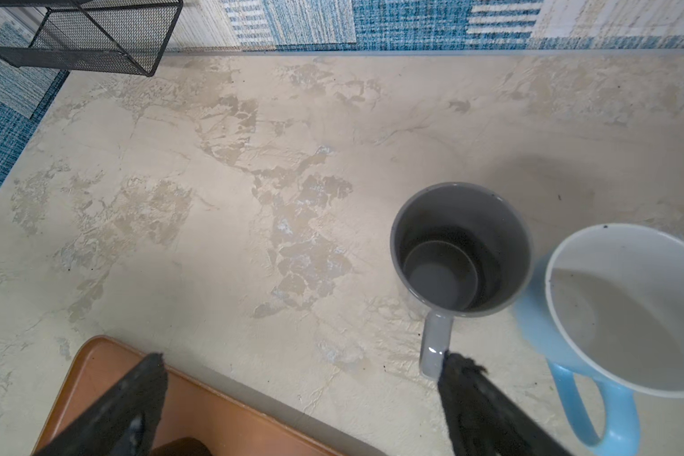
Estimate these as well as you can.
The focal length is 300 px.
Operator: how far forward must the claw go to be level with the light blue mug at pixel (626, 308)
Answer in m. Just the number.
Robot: 0.098
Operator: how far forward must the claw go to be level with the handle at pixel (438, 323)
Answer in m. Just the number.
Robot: 0.072
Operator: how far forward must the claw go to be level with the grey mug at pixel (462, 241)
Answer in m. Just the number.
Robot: 0.164
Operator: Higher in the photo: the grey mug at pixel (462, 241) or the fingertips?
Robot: the grey mug at pixel (462, 241)
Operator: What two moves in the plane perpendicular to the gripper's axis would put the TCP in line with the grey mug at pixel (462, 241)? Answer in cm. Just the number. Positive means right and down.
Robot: [14.5, 6.3]
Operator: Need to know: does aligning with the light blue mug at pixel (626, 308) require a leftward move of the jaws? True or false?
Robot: false
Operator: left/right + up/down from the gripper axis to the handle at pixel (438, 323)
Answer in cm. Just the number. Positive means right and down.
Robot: [8.5, 5.8]
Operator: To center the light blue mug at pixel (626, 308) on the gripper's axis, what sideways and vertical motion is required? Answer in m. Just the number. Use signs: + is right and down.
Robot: [0.234, 0.073]
